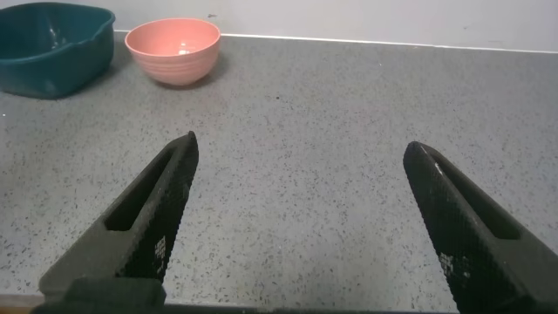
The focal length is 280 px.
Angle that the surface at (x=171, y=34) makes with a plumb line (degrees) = 23
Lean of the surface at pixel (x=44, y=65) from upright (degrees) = 20
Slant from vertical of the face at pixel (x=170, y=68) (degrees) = 17
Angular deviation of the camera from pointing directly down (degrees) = 45
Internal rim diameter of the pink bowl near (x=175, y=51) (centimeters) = 14
